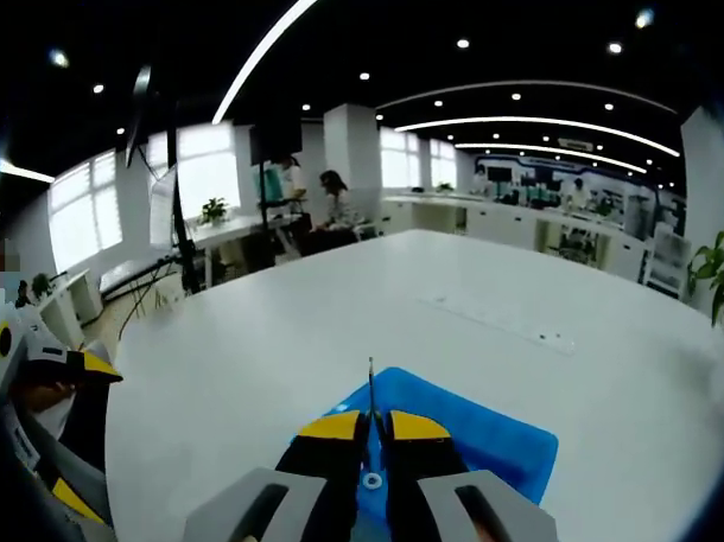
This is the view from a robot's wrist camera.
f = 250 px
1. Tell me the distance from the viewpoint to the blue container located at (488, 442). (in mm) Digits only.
150
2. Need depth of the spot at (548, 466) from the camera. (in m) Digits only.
0.091
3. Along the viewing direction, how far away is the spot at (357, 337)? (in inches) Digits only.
13.9
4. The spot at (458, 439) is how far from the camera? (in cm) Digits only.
17.0
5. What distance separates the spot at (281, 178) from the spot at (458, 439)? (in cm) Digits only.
181.0
